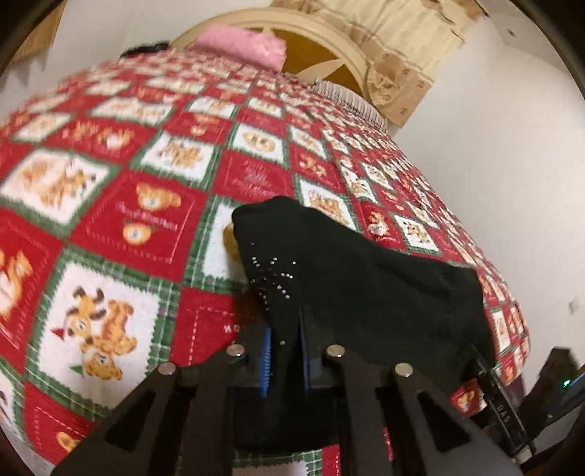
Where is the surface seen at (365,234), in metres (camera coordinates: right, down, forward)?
(0.103, -0.020, 0.278)

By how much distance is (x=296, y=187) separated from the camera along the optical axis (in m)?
0.266

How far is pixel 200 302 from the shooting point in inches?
5.06

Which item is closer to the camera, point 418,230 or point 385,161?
point 418,230

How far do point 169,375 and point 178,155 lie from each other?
21.9cm

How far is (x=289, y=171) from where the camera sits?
0.284 m

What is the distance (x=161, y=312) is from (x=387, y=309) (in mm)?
157

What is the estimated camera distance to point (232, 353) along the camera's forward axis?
7.4 centimetres

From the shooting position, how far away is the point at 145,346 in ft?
0.319

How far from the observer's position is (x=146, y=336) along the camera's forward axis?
0.330 feet

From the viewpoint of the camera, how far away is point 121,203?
14.0cm

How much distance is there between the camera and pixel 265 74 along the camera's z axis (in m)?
0.853

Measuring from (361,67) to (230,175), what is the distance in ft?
5.950

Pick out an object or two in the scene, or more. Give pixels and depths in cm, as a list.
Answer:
- bed (110, 205): 13.3 cm
- black pants (351, 289): 14.9 cm

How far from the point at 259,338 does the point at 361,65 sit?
1.964 meters

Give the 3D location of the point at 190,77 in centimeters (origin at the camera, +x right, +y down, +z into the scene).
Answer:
(-25.0, -44.8, 41.5)

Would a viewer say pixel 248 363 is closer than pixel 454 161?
Yes

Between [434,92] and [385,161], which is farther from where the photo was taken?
[434,92]
